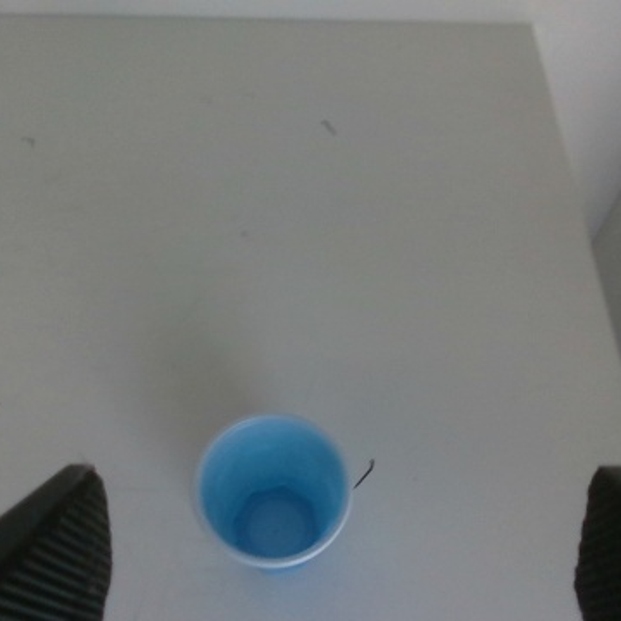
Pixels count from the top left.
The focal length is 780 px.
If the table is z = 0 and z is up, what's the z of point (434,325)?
0.0 cm
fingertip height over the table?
29.7 cm
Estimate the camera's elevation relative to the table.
41.6 cm
